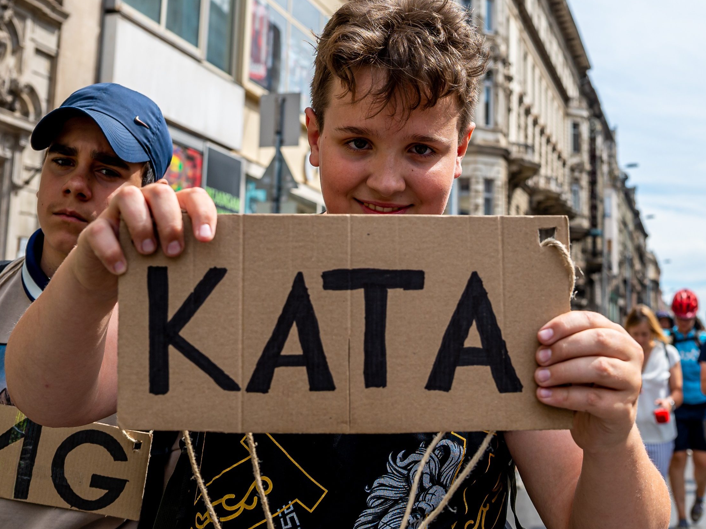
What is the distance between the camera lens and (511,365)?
116cm

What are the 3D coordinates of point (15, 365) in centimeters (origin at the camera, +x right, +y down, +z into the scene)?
(-55, 16, 119)

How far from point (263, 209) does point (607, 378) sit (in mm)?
12618

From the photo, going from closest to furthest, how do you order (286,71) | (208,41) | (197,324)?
(197,324), (208,41), (286,71)

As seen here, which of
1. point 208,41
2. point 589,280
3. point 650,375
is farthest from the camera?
point 589,280

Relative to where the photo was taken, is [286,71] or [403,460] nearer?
[403,460]

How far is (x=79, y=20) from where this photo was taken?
443 inches

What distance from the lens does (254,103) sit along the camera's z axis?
53.3ft

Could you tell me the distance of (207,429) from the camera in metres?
1.11

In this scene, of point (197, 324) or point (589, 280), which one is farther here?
point (589, 280)

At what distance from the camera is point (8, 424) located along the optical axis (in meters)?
1.63

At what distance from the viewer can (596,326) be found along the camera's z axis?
1.13 metres

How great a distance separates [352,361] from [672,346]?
22.9 feet

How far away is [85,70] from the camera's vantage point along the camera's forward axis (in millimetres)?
11383

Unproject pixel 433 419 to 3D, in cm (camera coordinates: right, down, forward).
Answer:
(12, 23, 115)

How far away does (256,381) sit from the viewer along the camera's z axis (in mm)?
1135

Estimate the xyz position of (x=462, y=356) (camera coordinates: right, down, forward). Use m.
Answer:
(0.16, 0.14, 1.16)

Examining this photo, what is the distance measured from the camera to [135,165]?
1.90m

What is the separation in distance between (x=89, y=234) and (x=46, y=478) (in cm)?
79

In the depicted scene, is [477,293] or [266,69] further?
[266,69]

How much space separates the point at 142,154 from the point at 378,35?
76 cm

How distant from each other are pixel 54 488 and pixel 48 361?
57 cm

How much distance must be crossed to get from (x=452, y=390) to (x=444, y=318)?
11 centimetres
